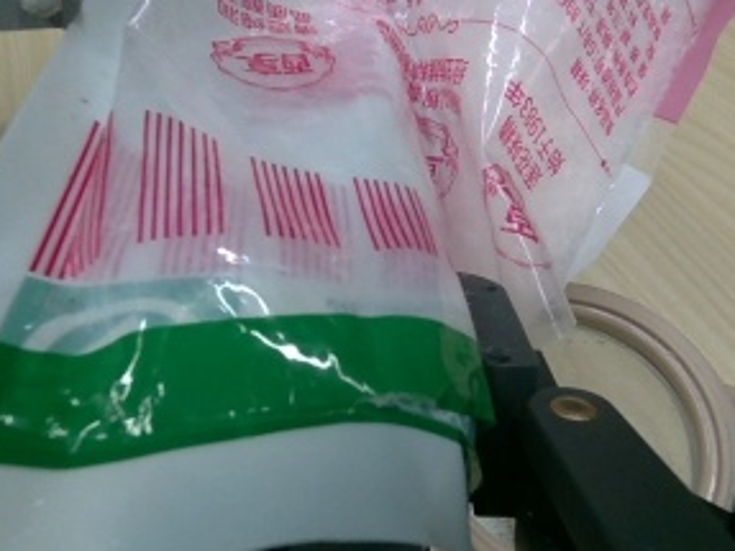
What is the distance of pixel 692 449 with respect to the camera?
0.12 meters

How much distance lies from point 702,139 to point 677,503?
29.2 centimetres

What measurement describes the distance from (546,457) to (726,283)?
226 millimetres

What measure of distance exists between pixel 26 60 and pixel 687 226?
1.376 ft

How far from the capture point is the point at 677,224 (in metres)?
0.26

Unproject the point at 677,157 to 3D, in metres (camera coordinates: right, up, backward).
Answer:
(0.163, 0.062, -0.283)

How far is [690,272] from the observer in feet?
0.81

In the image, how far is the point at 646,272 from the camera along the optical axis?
0.816 feet

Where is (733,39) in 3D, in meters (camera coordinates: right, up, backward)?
(0.225, 0.145, -0.328)

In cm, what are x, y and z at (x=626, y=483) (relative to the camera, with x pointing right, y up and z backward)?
(2.8, -2.3, -5.8)

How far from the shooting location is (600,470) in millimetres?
60

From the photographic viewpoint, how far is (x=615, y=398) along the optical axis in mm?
143

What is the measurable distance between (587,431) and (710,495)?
72 millimetres

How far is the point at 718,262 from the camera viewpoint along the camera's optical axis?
0.25 m

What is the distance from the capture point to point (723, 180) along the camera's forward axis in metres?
0.27

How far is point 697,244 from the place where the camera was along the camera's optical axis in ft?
0.83
